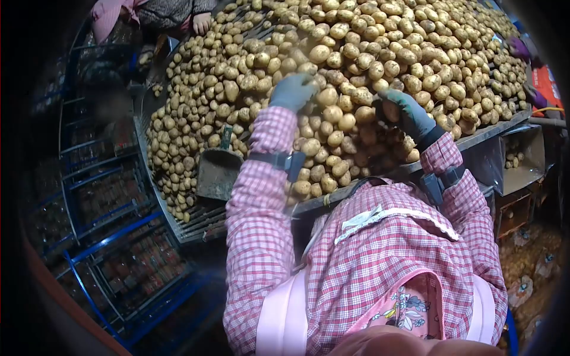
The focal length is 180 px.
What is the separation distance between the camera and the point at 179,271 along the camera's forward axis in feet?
10.38

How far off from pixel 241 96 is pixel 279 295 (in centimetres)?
60.7

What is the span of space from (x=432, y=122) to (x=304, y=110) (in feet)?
1.10

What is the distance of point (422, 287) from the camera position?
0.465 feet

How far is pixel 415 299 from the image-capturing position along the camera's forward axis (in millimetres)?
136

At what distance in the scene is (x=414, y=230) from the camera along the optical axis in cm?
16.8

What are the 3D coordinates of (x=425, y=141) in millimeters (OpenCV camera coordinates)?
(283, -102, 314)

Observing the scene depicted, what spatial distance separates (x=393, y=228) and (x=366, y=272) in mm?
57

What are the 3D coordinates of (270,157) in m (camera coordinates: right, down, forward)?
(-0.048, -0.062, 0.360)

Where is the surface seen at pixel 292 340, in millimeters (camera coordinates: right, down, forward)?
(-2, 160, 142)

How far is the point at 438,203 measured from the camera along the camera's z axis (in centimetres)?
29.4

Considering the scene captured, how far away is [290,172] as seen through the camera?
0.40 metres

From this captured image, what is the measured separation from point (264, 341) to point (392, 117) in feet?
1.48

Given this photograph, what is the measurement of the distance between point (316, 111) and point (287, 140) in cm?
23.4

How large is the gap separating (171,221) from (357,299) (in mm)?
1250

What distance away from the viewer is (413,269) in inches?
5.36

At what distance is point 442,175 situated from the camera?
10.96 inches

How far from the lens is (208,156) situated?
0.63 metres
